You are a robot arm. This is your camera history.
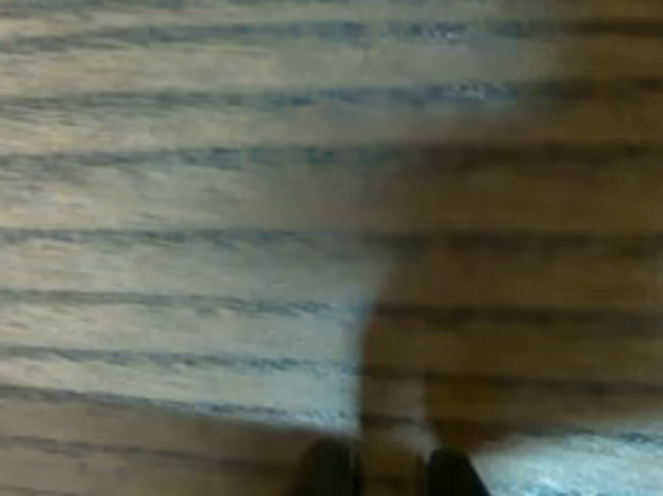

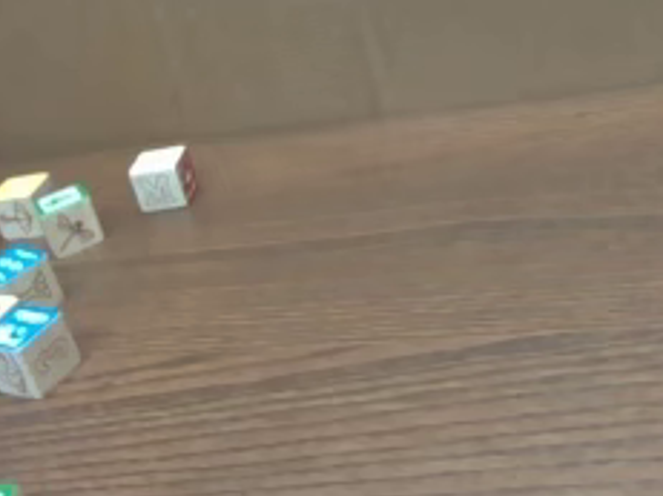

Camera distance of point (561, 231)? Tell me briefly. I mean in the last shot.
About 18.4 inches.
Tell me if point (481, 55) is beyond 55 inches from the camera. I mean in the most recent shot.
no
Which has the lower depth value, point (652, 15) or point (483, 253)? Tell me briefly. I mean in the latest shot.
point (483, 253)
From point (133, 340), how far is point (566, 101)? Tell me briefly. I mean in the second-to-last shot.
Around 2.2 inches, point to point.
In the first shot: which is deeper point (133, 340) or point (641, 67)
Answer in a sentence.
The more distant is point (133, 340).
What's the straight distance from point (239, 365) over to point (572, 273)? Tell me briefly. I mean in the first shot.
Roughly 1.6 inches.
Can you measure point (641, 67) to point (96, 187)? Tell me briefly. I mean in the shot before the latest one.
About 2.4 inches.
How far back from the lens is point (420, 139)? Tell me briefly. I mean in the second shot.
Looks like 23.7 inches.
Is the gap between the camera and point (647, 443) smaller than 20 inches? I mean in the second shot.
yes
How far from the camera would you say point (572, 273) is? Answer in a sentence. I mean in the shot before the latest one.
Its depth is about 3.7 inches.
